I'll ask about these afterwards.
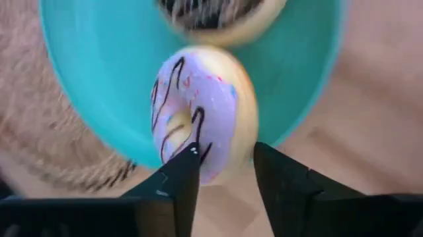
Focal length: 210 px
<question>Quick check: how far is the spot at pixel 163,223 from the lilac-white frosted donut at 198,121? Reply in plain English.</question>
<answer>Taking depth into account, the spot at pixel 163,223 and the lilac-white frosted donut at 198,121 are 5.4 centimetres apart.</answer>
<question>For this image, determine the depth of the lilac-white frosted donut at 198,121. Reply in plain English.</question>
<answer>The camera sees the lilac-white frosted donut at 198,121 at a depth of 9.6 centimetres.</answer>
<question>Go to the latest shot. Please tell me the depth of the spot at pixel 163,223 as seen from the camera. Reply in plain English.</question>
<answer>The camera's distance to the spot at pixel 163,223 comes out to 4.7 centimetres.</answer>
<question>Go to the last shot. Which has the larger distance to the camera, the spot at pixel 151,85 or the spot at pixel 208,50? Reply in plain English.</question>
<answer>When the spot at pixel 151,85 and the spot at pixel 208,50 are compared by camera distance, the farther is the spot at pixel 151,85.</answer>
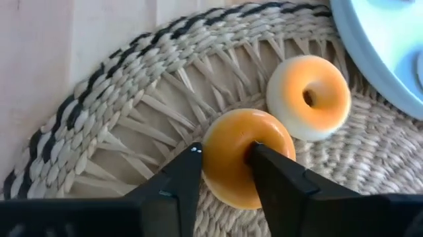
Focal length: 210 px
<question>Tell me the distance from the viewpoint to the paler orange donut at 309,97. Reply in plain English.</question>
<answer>From the lens, the paler orange donut at 309,97 is about 11.5 centimetres away.</answer>
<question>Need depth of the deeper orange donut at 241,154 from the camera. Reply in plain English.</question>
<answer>The deeper orange donut at 241,154 has a depth from the camera of 9.7 centimetres.</answer>
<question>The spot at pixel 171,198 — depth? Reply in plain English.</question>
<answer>The spot at pixel 171,198 sits 5.7 centimetres from the camera.</answer>
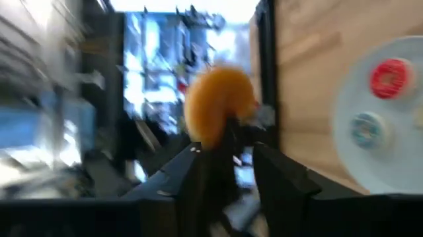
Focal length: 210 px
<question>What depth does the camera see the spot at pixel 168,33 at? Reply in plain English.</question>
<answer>The spot at pixel 168,33 is at a depth of 379.7 centimetres.</answer>
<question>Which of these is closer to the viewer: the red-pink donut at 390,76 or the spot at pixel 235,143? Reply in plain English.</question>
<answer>Comparing the red-pink donut at 390,76 and the spot at pixel 235,143, the smaller distance from the camera belongs to the spot at pixel 235,143.</answer>
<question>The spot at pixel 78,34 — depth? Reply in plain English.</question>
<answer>Measured from the camera, the spot at pixel 78,34 is 357.8 centimetres away.</answer>
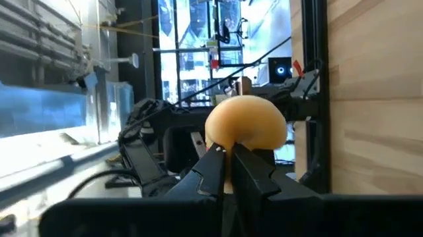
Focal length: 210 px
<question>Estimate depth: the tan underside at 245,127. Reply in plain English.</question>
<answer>Seen from the camera, the tan underside at 245,127 lies at a depth of 10.9 centimetres.</answer>
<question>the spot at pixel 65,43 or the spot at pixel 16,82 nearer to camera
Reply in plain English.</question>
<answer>Between the spot at pixel 16,82 and the spot at pixel 65,43, the nearer to the camera turns out to be the spot at pixel 16,82.</answer>
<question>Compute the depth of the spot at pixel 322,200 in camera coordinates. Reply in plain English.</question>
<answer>From where the picture was taken, the spot at pixel 322,200 is about 3.6 centimetres away.</answer>
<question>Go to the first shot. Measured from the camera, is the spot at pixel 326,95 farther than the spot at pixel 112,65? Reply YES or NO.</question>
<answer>NO</answer>
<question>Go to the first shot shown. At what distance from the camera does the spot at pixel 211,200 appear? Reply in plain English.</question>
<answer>From where the picture was taken, the spot at pixel 211,200 is about 18.7 centimetres away.</answer>
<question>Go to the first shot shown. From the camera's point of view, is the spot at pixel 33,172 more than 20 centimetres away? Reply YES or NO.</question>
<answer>YES</answer>
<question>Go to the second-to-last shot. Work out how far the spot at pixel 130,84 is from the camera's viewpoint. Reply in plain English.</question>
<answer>Along the camera's viewing axis, the spot at pixel 130,84 is 367.2 centimetres out.</answer>
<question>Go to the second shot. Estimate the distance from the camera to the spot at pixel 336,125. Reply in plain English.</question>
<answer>By my estimate, the spot at pixel 336,125 is 10.9 centimetres from the camera.</answer>
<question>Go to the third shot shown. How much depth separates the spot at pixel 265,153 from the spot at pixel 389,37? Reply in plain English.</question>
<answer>Along the optical axis, the spot at pixel 389,37 is offset behind the spot at pixel 265,153 by 17.9 centimetres.</answer>
